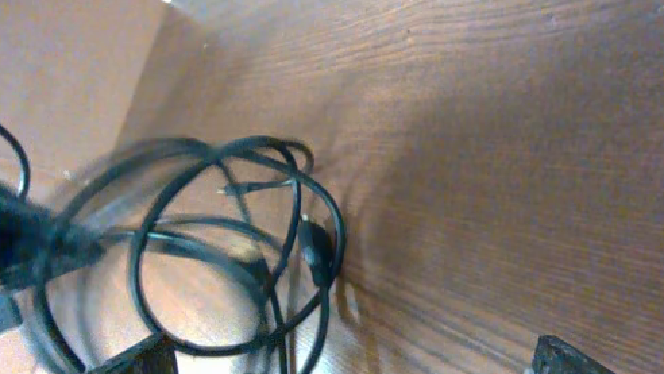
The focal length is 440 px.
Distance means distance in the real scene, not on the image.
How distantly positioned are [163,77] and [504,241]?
0.719 meters

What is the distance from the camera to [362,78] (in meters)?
0.313

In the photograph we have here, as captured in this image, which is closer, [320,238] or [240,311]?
[320,238]

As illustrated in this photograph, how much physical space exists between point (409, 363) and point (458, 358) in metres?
0.028

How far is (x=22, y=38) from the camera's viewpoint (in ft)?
2.667

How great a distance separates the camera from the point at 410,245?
22.9 cm

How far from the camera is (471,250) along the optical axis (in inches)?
7.84

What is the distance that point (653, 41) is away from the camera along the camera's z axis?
16.7 cm

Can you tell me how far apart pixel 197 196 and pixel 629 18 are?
41.5 cm

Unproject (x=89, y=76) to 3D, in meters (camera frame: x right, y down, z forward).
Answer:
(-0.465, -0.212, 0.873)

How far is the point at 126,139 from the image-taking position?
0.858 m

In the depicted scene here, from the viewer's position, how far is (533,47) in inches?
8.25

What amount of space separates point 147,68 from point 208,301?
67.4 cm

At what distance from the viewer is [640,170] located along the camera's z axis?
155mm

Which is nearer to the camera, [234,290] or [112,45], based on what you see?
[234,290]

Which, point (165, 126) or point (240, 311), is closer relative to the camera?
point (240, 311)

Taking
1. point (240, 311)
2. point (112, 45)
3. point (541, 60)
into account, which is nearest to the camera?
point (541, 60)

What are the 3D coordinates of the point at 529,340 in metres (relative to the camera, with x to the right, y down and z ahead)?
(0.078, 0.061, 0.166)

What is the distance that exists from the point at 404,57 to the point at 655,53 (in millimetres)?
146

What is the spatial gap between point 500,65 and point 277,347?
21.9 centimetres

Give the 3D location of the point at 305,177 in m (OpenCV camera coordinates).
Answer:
(-0.019, -0.007, 0.324)

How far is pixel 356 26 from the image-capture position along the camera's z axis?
34.2cm

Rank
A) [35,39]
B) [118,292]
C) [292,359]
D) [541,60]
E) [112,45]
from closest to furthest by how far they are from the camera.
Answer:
[541,60], [292,359], [118,292], [35,39], [112,45]
